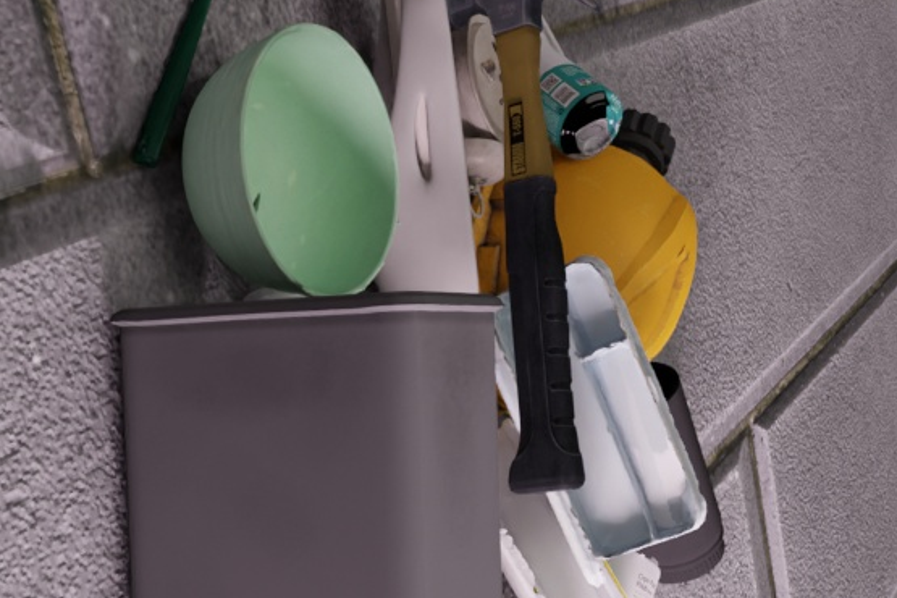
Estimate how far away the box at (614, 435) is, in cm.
99.1
